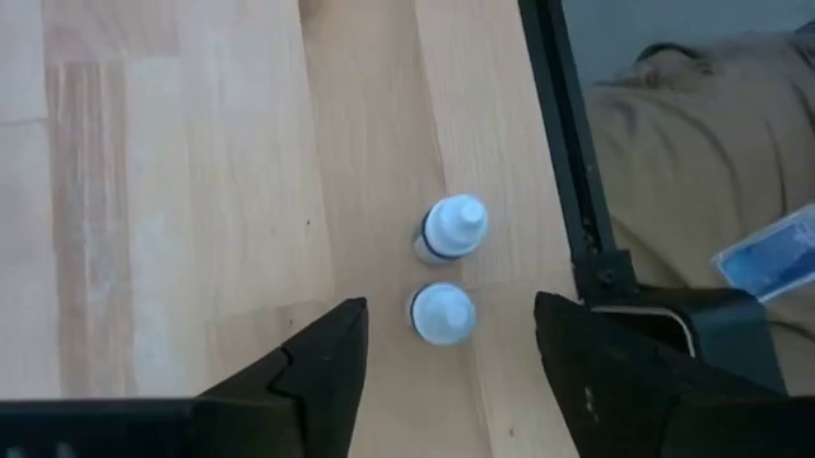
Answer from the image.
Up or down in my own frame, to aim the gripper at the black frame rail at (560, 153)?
Up
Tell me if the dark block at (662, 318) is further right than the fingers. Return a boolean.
True
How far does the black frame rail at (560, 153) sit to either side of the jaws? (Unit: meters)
0.050 meters right
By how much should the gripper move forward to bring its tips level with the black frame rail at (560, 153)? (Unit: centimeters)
7.1 centimeters
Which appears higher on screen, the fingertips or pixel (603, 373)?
The fingertips
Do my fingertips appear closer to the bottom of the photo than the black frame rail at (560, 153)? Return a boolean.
True
